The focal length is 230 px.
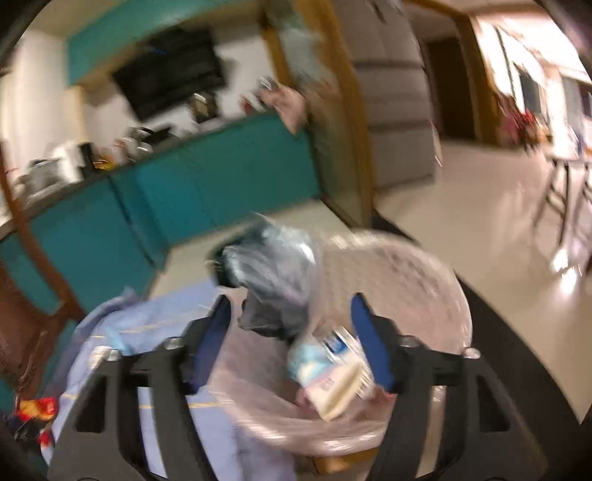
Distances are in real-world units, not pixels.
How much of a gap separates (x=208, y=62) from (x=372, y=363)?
207.4cm

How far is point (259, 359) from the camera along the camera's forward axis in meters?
0.266

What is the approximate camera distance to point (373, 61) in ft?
3.732

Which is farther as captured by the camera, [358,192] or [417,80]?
[417,80]

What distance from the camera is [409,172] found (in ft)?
5.181

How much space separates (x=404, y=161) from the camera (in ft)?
5.001

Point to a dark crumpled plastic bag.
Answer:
(274,274)

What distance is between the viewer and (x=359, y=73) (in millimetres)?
1175

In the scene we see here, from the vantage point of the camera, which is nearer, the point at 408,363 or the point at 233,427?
the point at 408,363

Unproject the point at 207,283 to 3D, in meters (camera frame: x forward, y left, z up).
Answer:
(0.385, 0.154, -0.076)

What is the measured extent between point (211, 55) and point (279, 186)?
1.263 metres

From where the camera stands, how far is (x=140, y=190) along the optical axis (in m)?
1.349

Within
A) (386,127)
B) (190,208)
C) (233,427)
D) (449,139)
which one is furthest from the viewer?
(449,139)

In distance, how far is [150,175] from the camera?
4.488 ft

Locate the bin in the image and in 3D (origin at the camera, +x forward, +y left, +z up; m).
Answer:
(418, 281), at (0.242, -0.151, -0.049)

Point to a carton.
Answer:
(340, 374)

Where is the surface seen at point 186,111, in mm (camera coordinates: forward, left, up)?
(1600, 933, 1126)

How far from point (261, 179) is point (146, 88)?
134.2 cm

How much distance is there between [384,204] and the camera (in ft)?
4.742

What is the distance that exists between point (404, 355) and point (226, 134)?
5.216 feet
